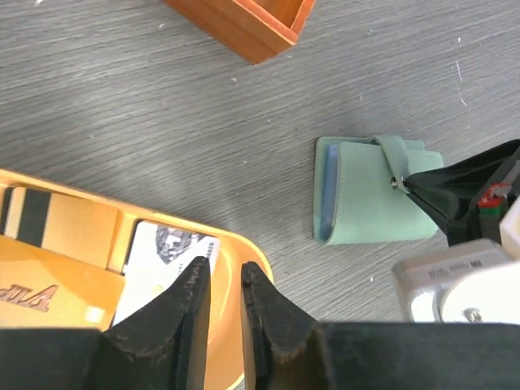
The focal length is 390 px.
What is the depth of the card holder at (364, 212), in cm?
28.6
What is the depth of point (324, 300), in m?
0.30
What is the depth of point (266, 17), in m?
0.20
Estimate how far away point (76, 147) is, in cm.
22.0
